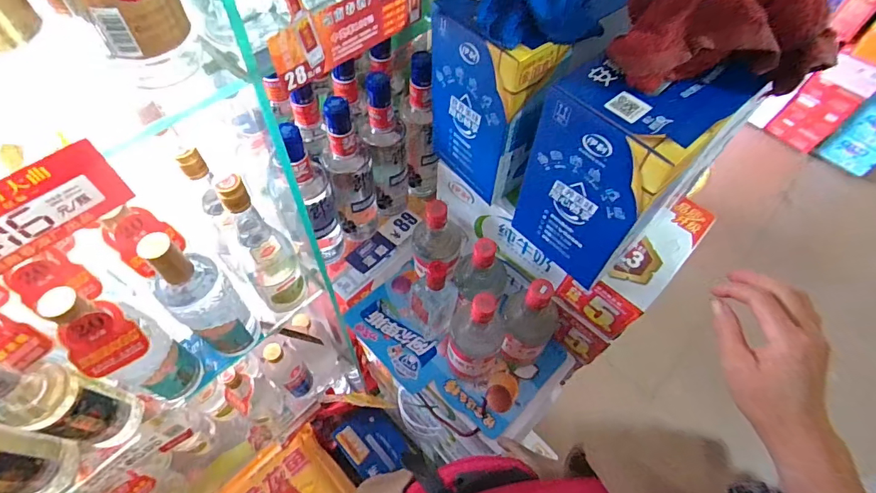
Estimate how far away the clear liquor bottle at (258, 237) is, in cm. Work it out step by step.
Opposite edges: (214, 185), (303, 301)
Real size ≈ 19.1 cm
Size in the image = √((303 − 214)² + (301 − 185)²) = 146 px
Focal length ≈ 440 px
Depth = focal length × real size / size in the image = 440 × 19.1 / 146 = 57.6 cm
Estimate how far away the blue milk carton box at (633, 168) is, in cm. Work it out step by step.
Opposite edges: (742, 65), (564, 272)
Real size ≈ 30.5 cm
Size in the image = √((742 − 564)² + (272 − 65)²) = 273 px
Depth = focal length × real size / size in the image = 440 × 30.5 / 273 = 49.2 cm
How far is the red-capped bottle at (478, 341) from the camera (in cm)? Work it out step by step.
Opposite edges: (489, 293), (464, 379)
Real size ≈ 12.6 cm
Size in the image = √((489 − 464)² + (379 − 293)²) = 90 px
Depth = focal length × real size / size in the image = 440 × 12.6 / 90 = 61.6 cm
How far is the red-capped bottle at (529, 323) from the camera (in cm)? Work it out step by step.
Opposite edges: (534, 279), (530, 365)
Real size ≈ 12.4 cm
Size in the image = √((534 − 530)² + (365 − 279)²) = 86 px
Depth = focal length × real size / size in the image = 440 × 12.4 / 86 = 63.4 cm
